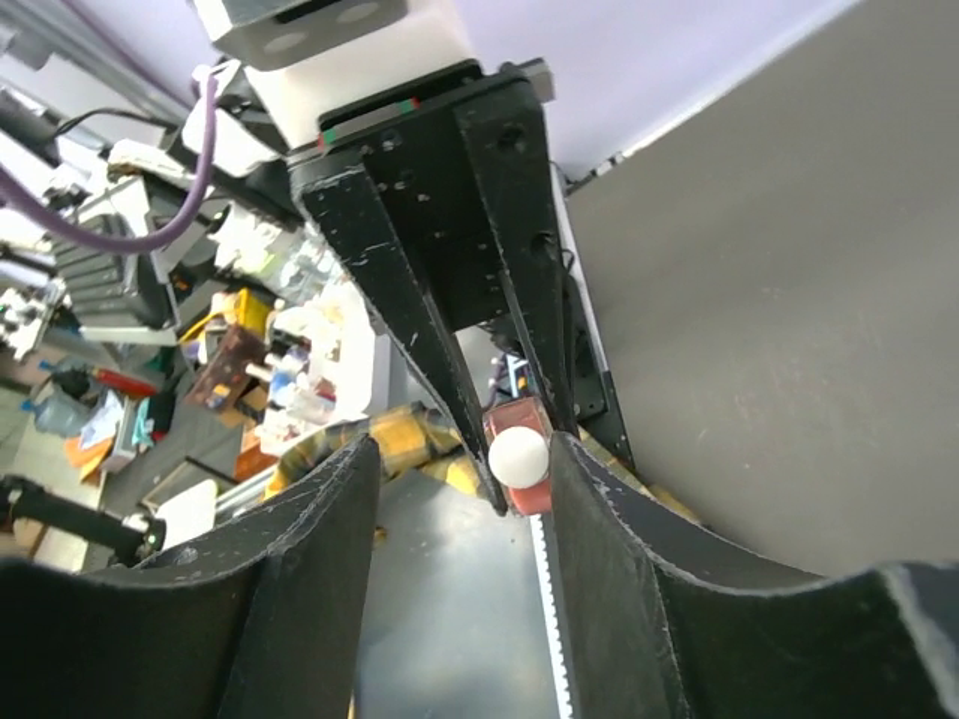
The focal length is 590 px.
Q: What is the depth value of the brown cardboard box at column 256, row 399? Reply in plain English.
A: Looks like 2.408 m.
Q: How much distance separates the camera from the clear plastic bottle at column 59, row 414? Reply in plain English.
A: The depth is 3.699 m.
